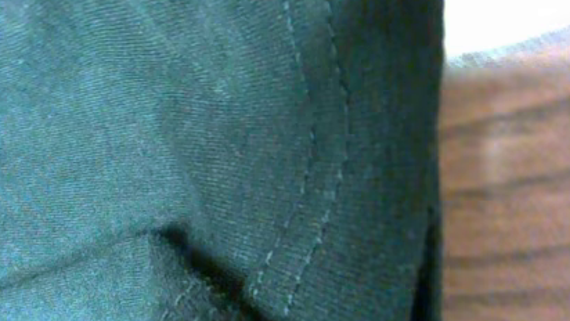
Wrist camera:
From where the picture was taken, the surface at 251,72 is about 3.5 in away.
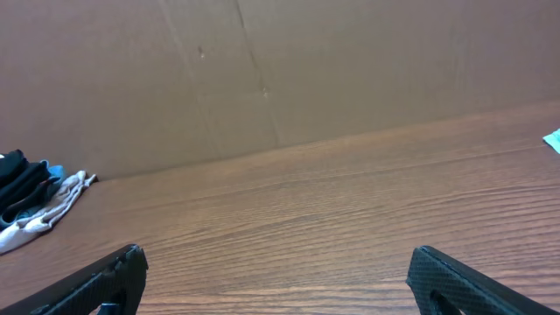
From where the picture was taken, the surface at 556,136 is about 16.2 in away.
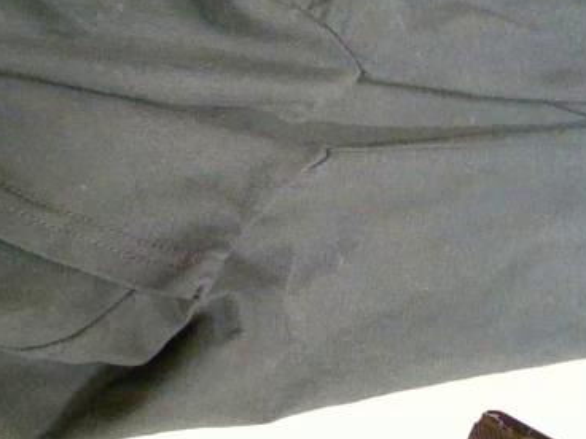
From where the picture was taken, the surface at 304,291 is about 9.7 in away.
